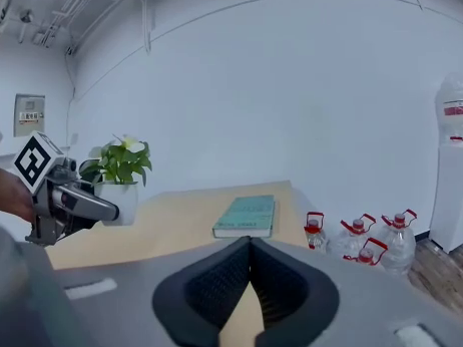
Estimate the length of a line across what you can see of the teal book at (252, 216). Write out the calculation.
Real size ≈ 16.6 cm
Endpoints: (221, 216), (274, 216)
Apparent size = 274 - 221 = 53 px
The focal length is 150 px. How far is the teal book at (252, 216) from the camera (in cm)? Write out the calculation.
Distance = focal length × real size / apparent size = 150 × 16.6 / 53 = 47.0 cm
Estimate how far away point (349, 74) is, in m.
0.759
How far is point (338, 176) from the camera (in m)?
0.865
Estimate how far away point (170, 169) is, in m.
1.095
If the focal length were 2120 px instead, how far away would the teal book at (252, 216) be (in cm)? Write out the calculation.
Distance = focal length × real size / apparent size = 2120 × 16.6 / 53 = 664.0 cm
